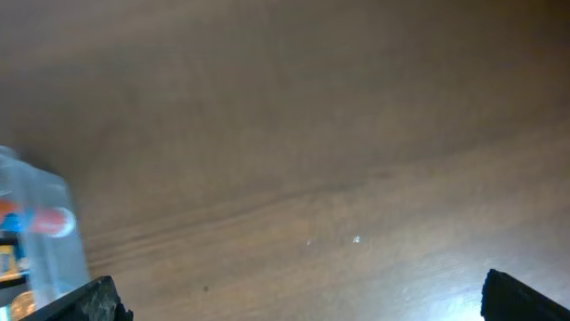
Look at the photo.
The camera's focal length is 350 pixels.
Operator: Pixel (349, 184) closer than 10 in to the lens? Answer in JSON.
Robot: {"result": false}
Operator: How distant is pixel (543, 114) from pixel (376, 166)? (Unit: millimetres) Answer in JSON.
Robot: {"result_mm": 224}
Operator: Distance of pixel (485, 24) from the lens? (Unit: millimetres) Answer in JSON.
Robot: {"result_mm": 464}
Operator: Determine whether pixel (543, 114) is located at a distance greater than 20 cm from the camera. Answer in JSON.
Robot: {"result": true}
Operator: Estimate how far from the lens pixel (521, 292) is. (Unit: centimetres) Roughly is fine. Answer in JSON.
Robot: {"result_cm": 8}
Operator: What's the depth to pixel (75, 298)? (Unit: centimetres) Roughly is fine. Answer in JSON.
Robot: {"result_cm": 8}
